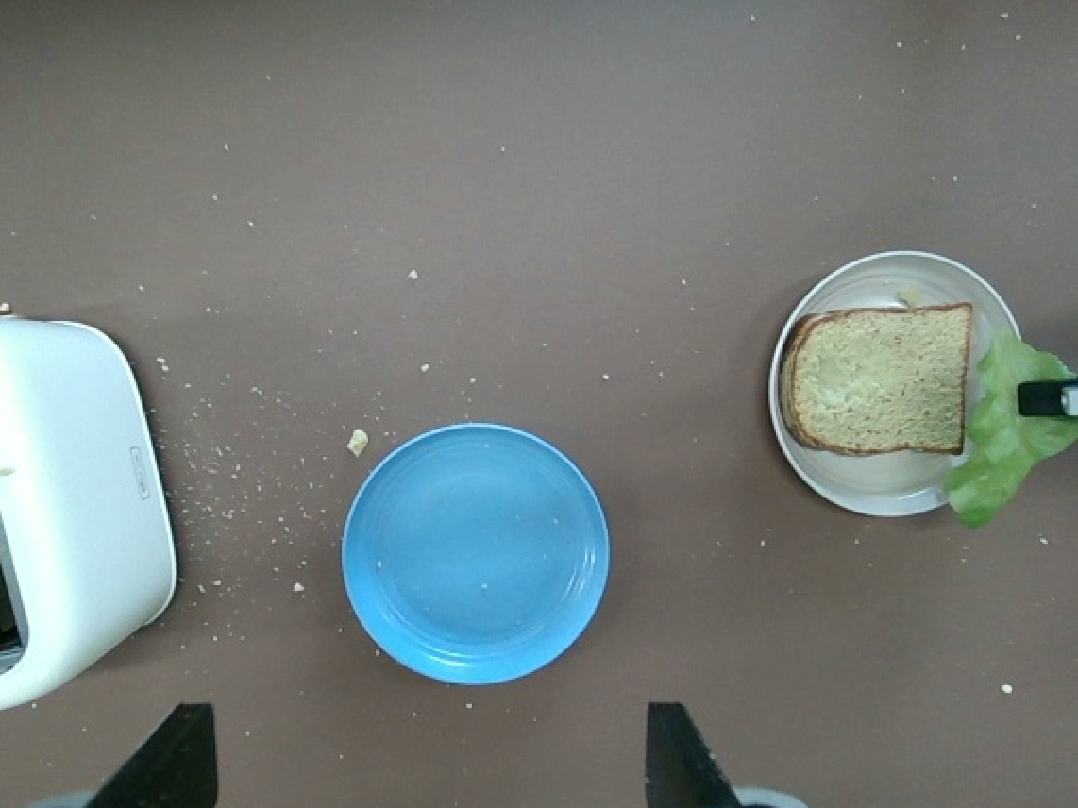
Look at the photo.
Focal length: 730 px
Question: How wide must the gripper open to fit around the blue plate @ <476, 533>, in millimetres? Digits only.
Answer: 197

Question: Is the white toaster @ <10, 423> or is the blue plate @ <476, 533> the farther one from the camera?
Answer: blue plate

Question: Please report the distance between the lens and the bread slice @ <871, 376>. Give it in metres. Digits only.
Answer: 0.540

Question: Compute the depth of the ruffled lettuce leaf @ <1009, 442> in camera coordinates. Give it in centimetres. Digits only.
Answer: 51.4

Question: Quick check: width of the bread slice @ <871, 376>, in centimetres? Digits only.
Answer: 14.0

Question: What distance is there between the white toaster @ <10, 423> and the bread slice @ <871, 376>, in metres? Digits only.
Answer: 0.563

